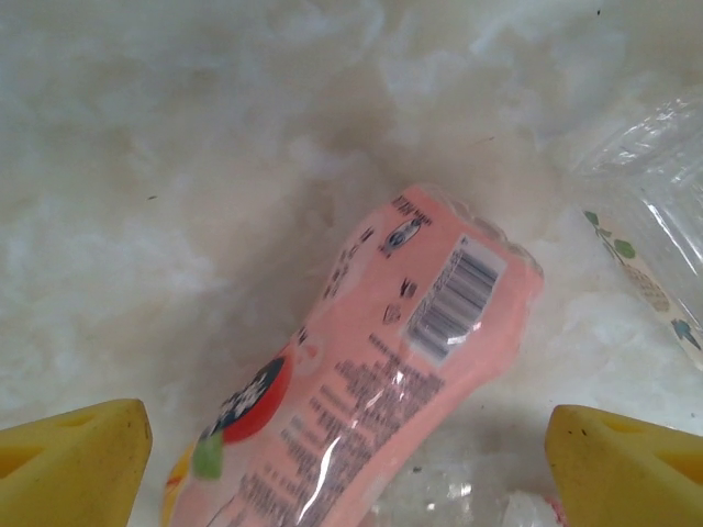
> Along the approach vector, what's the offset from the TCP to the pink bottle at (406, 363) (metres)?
Still 0.036 metres.
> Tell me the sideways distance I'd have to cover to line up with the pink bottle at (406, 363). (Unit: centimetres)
1.8 centimetres right or so.
